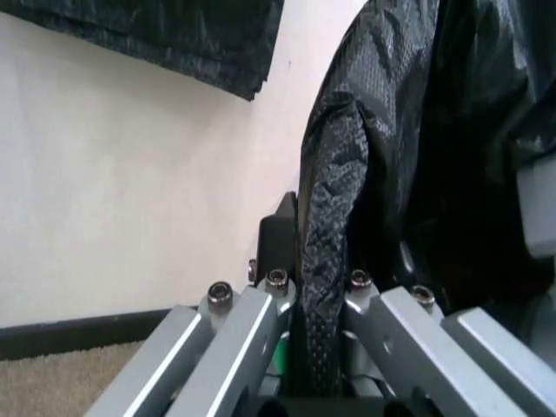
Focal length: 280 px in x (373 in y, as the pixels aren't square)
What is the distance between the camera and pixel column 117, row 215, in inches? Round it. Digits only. 17
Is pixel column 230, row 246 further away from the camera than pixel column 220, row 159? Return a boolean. true
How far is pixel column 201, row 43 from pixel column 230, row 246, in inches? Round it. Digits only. 12
